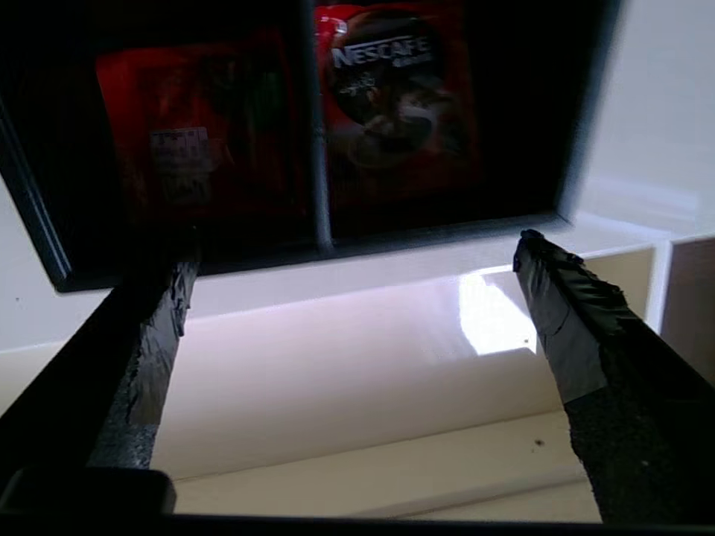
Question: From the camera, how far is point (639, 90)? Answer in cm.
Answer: 19.5 cm

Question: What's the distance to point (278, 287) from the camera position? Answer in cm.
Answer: 20.2 cm

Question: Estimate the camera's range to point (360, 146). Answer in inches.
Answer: 7.1 in

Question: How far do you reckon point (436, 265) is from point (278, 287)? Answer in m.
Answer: 0.070 m

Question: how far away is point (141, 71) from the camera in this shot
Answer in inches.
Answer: 6.2 in

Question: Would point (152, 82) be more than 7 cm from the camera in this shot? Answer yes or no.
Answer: Yes

